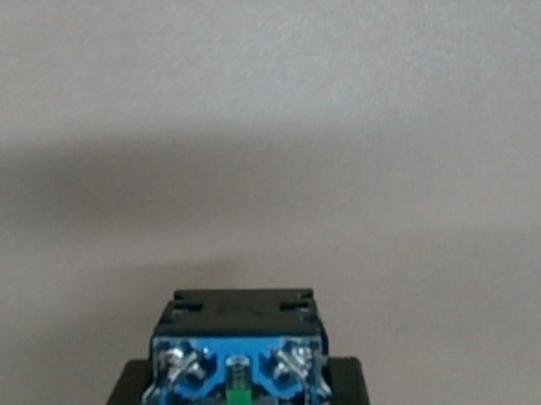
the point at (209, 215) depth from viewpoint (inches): 9.3
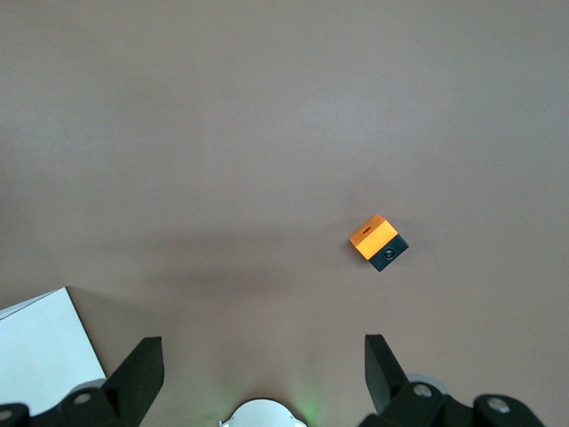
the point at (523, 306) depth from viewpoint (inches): 26.9
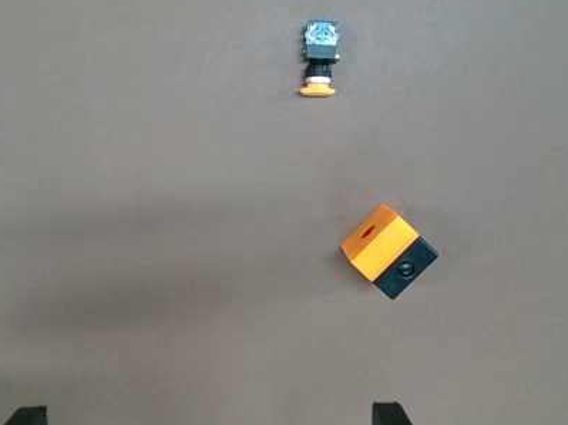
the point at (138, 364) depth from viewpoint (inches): 26.7
